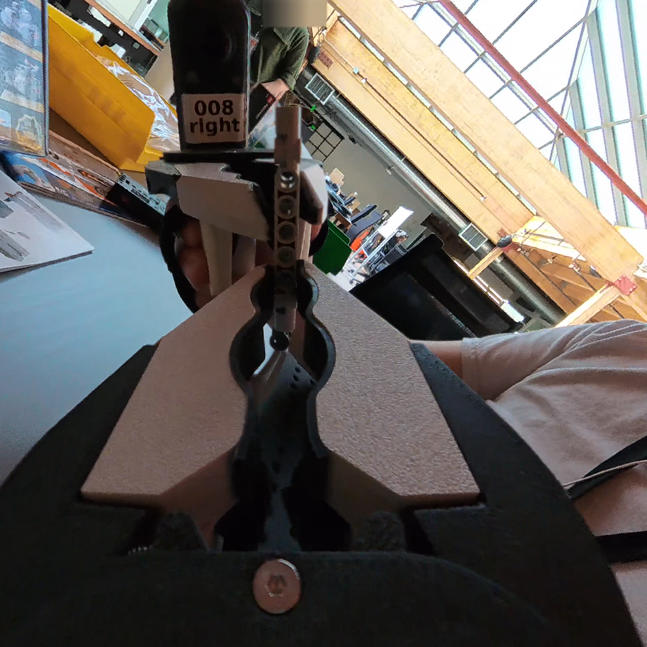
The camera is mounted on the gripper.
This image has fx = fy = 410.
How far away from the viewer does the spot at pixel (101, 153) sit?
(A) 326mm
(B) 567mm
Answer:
B
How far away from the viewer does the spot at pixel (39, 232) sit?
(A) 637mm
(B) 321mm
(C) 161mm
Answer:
B
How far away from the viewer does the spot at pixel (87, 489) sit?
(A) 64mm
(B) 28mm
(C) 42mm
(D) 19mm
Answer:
A
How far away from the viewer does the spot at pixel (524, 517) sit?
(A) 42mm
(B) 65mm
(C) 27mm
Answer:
B
